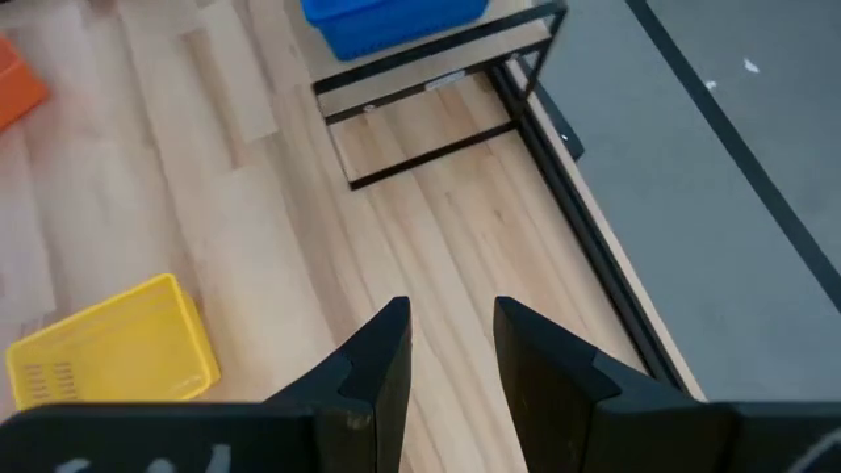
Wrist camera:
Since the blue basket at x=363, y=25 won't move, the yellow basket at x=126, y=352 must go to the right in the image to meet it.
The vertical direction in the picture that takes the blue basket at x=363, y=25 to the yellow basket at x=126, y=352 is down.
